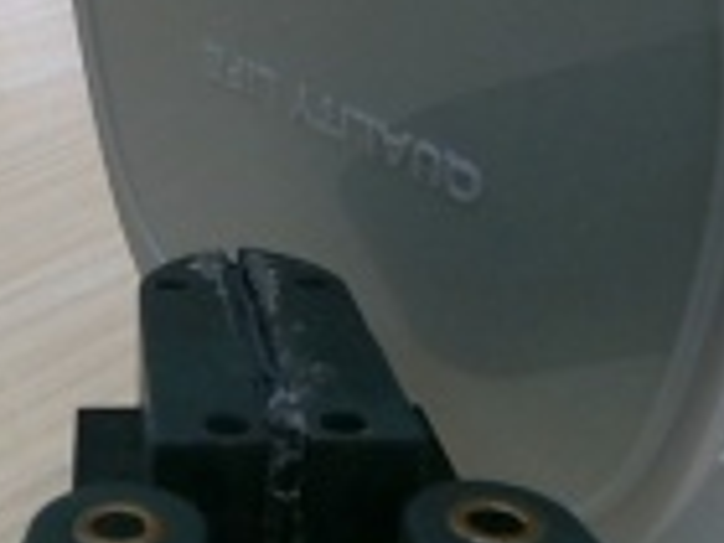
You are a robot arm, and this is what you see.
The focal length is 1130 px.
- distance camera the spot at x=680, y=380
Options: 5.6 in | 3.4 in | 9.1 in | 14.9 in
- 3.4 in
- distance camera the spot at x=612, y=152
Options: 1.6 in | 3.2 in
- 3.2 in
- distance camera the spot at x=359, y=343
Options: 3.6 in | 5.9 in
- 3.6 in
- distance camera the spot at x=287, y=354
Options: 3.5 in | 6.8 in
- 3.5 in
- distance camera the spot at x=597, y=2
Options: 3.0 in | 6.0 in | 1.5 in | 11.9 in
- 3.0 in
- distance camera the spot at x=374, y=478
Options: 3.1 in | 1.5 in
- 3.1 in
